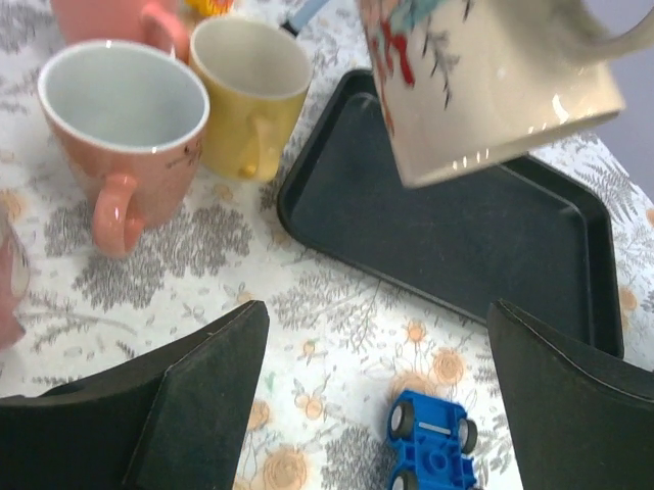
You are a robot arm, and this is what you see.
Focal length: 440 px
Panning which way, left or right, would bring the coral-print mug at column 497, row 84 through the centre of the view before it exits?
Right.

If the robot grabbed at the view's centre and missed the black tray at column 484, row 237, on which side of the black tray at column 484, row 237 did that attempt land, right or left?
Left.

